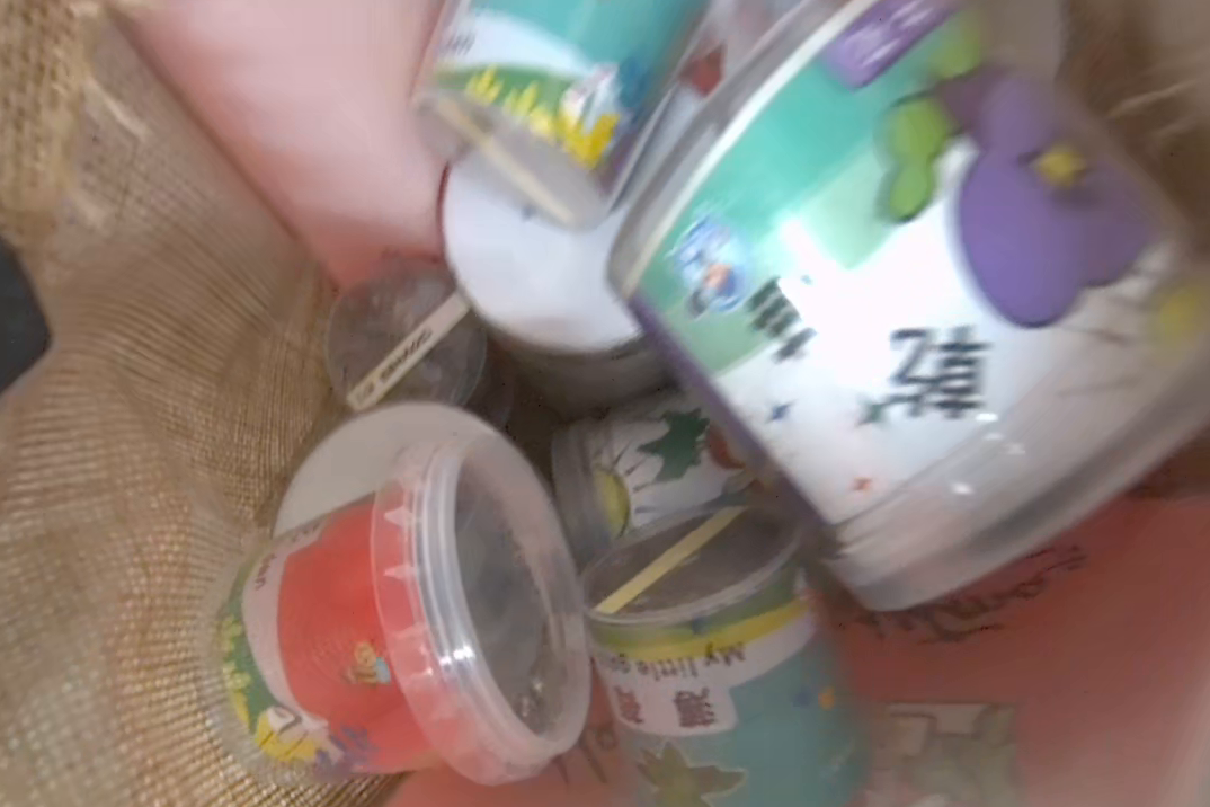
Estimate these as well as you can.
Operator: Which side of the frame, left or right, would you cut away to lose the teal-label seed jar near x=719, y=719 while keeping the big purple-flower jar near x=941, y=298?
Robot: left
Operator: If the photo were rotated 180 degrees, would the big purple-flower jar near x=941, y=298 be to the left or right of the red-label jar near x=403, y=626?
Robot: left
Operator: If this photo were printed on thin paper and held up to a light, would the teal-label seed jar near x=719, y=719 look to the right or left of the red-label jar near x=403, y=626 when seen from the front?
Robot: right
